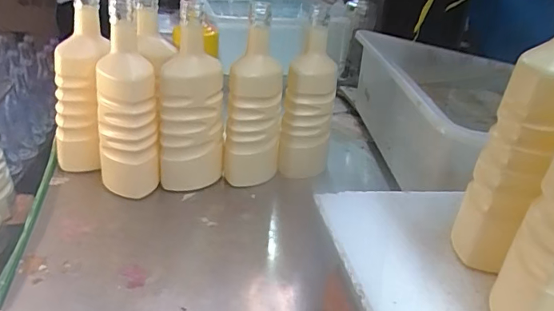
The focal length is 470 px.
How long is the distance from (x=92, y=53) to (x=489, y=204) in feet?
1.648

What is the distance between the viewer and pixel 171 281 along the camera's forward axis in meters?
0.523

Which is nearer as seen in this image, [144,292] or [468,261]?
[468,261]

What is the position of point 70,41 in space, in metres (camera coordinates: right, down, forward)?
(-0.259, -0.144, 0.603)

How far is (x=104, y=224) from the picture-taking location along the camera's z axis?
0.587m

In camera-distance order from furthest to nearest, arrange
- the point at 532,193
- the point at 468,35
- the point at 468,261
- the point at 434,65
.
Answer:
the point at 468,35
the point at 434,65
the point at 468,261
the point at 532,193

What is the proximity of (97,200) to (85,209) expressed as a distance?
27 millimetres

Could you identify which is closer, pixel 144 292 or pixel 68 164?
pixel 144 292

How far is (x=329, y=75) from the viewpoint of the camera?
2.193 ft

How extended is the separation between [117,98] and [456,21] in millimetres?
812

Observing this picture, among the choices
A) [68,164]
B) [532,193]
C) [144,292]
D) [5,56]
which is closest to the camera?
[532,193]

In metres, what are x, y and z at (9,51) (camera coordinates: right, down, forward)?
(-0.718, -0.280, 1.296)

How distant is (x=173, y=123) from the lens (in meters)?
0.621

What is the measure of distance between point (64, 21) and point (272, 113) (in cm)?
130.0

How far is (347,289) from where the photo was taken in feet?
1.225

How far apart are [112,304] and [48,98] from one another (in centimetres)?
108.3

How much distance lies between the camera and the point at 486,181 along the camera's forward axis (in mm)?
376

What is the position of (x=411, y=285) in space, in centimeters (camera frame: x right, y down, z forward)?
(10.7, 10.3, 36.7)

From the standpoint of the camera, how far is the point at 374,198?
49.5cm

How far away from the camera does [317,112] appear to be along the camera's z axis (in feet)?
2.275

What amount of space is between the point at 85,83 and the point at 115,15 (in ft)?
0.380

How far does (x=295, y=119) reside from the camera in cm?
69.9

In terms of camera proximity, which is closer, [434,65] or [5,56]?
[434,65]
